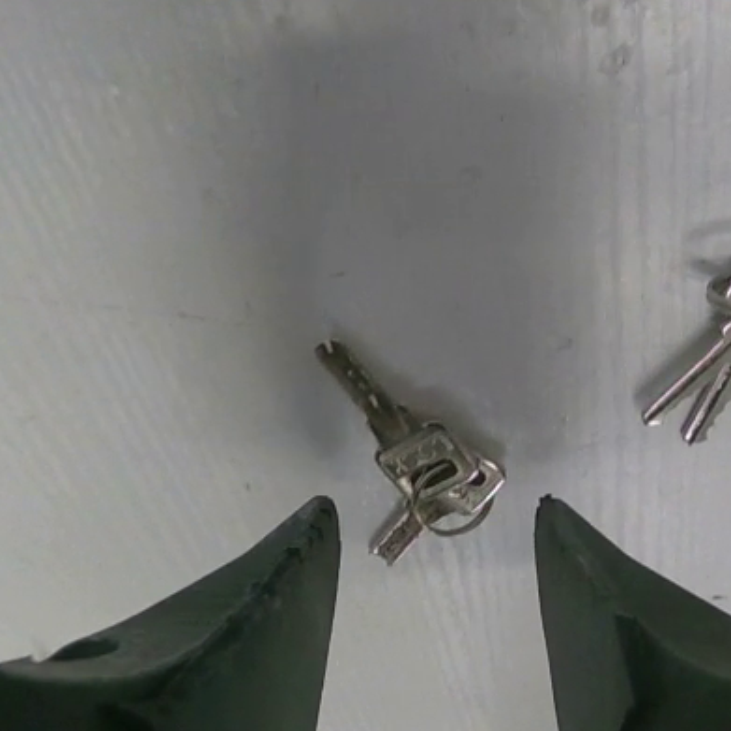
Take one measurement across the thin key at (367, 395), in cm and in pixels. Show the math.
Physical span ~ 2.5 cm
Opposite edges: (323, 344), (404, 438)
Span in pixels = sqrt((404 - 323)**2 + (438 - 344)**2) = 124 px
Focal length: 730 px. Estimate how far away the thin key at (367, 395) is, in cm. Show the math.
Depth = focal length * physical span / span in pixels = 730 * 2.5 / 124 = 14.7 cm
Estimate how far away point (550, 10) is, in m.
0.11
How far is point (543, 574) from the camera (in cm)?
13.8
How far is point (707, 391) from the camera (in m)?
0.14
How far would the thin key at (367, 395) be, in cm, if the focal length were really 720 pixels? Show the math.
Depth = focal length * physical span / span in pixels = 720 * 2.5 / 124 = 14.5 cm
